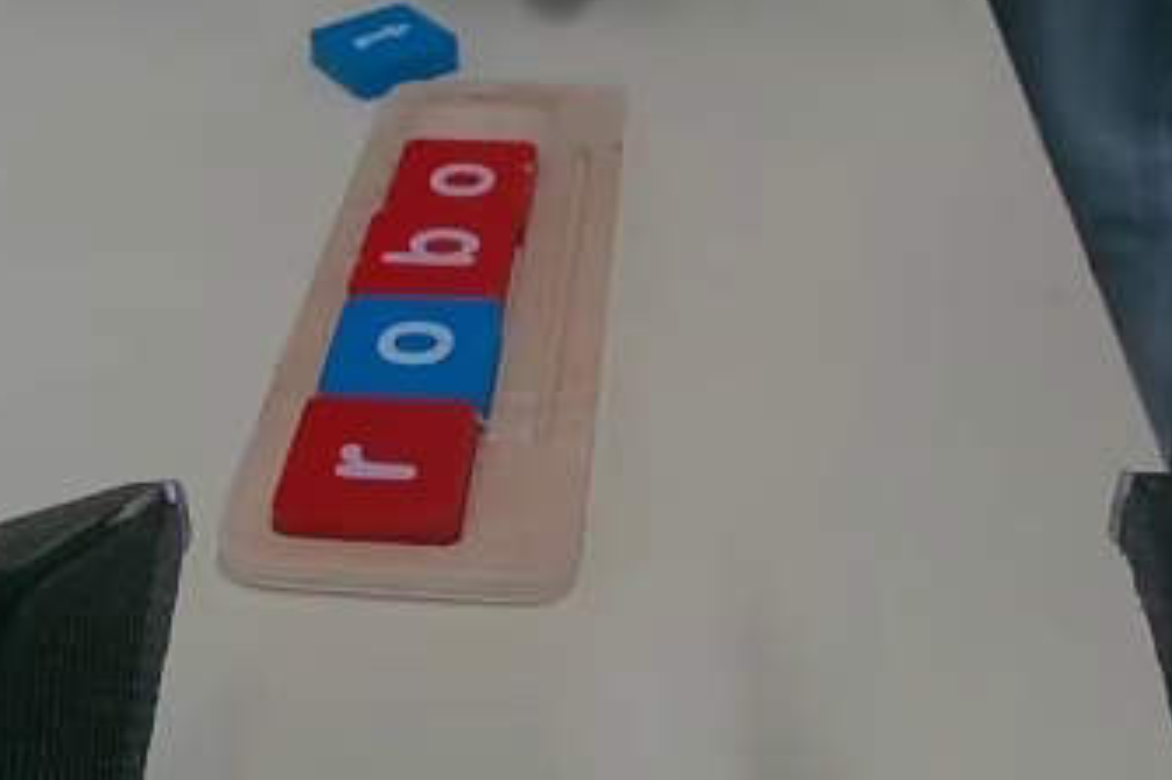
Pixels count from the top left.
**Question:** Judging by the image, which way, down or up, should the pale wooden tray @ column 519, row 550 go to reach the small blue tile?
**Answer:** up

**Question:** In the frame, which way do you look from the small blue tile to find the red block @ column 379, row 470: down or up?
**Answer:** down

**Question:** Is the red block @ column 379, row 470 wider than what fits between fingers that open to 0.016 metres? Yes or no?
**Answer:** yes

**Question:** Is the width of the small blue tile under 0.01 metres? Yes or no?
**Answer:** no

**Question:** Horizontally speaking, does the red block @ column 379, row 470 need to move left or right to be in the middle of the image?
**Answer:** right

